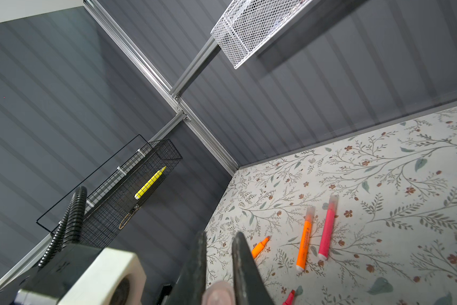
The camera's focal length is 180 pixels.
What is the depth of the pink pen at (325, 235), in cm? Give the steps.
True span ≈ 13.4 cm
Edges: (321, 259), (334, 194)
Span in the image = sqrt((334 - 321)^2 + (259 - 194)^2) = 66 px
Depth = focal length * true span / span in the image = 180 * 13.4 / 66 = 36.5 cm
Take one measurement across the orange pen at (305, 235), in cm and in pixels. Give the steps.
True span ≈ 13.4 cm
Edges: (299, 271), (311, 206)
Span in the image = sqrt((311 - 299)^2 + (271 - 206)^2) = 66 px
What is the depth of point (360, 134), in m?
0.50
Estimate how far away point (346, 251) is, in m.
0.32
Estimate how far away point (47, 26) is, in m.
0.64
